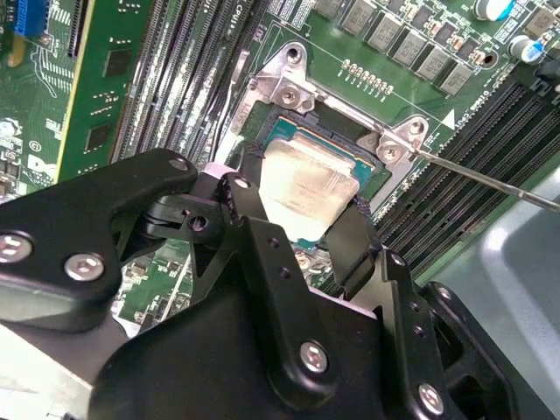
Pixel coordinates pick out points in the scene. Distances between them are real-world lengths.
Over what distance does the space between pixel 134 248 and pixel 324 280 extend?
0.391 feet

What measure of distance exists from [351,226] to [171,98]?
0.286 ft

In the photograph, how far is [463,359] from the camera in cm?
9.3

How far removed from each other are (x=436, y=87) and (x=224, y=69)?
0.079 m

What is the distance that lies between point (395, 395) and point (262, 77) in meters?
0.109

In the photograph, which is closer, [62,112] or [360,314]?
[360,314]

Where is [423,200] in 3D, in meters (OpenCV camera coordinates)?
(0.066, -0.003, 0.156)

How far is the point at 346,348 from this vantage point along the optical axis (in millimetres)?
77

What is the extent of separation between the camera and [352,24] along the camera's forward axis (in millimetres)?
113

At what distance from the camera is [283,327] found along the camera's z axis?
0.209 ft

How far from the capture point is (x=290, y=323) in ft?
0.214

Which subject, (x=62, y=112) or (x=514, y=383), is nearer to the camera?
(x=514, y=383)

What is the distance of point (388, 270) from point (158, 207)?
2.81 inches

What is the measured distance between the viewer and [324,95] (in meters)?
0.128

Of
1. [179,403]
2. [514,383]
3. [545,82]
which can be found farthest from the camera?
[545,82]

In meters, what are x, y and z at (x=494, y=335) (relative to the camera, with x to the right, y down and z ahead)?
(0.089, 0.052, 0.141)

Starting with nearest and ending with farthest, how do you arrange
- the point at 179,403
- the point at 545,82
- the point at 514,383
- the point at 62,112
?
1. the point at 179,403
2. the point at 514,383
3. the point at 545,82
4. the point at 62,112

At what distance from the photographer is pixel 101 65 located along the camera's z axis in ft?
0.348

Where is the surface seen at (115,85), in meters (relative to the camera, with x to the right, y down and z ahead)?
(-0.057, -0.043, 0.120)

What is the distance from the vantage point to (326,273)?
0.186 m

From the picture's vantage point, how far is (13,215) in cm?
6.1
